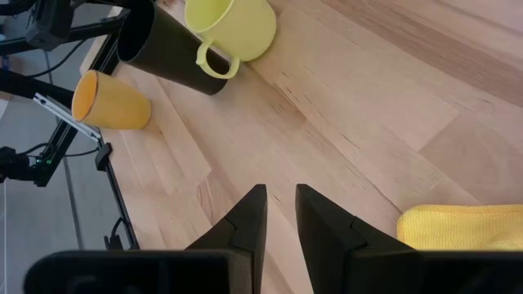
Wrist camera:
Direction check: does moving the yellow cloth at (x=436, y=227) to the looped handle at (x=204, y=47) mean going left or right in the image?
left

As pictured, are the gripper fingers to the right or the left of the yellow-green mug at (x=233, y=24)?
right

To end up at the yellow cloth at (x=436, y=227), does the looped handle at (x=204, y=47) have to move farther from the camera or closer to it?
closer

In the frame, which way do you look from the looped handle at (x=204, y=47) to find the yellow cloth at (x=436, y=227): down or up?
down

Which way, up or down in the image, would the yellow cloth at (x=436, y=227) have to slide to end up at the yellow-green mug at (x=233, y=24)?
up

